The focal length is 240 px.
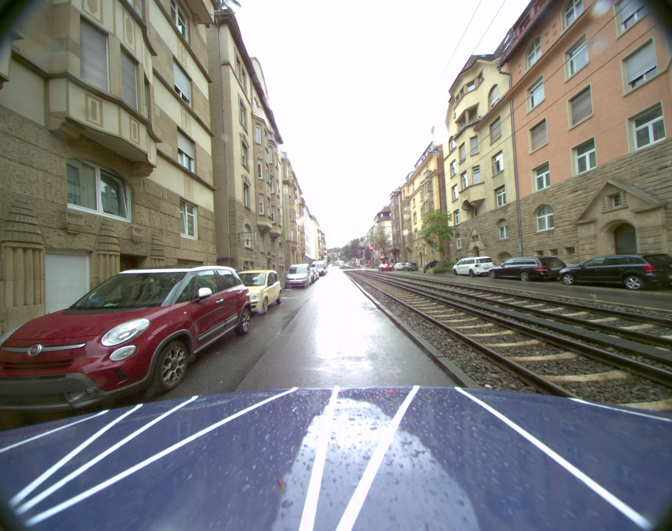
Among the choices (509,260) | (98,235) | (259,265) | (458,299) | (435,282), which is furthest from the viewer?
(509,260)

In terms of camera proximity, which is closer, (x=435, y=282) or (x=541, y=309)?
(x=541, y=309)

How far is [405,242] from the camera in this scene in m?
51.7

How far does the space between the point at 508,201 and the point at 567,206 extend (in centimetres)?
590

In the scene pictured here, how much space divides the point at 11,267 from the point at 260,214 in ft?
55.6

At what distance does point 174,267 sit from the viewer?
9.97 metres

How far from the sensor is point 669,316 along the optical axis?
19.4ft

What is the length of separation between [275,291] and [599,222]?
19442mm

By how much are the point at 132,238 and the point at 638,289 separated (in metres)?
18.7

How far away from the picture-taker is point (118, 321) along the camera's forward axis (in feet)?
10.0

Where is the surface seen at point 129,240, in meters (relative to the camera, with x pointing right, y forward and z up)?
(-6.84, 7.78, 0.89)

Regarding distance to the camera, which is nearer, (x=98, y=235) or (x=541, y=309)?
(x=98, y=235)

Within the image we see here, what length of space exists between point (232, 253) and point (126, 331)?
1450 centimetres

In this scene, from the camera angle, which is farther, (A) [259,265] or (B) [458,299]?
(A) [259,265]

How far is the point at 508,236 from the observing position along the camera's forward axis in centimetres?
2290

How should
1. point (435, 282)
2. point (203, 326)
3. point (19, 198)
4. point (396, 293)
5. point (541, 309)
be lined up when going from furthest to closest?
point (435, 282), point (396, 293), point (541, 309), point (19, 198), point (203, 326)

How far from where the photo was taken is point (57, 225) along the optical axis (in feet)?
19.0

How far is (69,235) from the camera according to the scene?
600cm

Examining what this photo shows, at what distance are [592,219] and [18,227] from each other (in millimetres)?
24744

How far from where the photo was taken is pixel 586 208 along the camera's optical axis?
14.7 m

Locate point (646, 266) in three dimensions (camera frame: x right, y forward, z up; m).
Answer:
(11.86, 9.04, 0.05)

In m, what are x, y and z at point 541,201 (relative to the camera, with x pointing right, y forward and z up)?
(15.86, 18.33, 5.21)

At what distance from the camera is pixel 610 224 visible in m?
13.9
